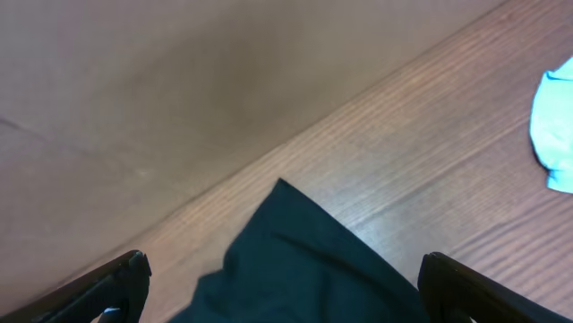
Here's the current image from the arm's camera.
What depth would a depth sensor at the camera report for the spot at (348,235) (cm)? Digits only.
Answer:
38.9
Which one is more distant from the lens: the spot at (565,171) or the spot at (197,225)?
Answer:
spot at (197,225)
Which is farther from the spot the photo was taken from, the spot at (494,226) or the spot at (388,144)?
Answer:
spot at (388,144)
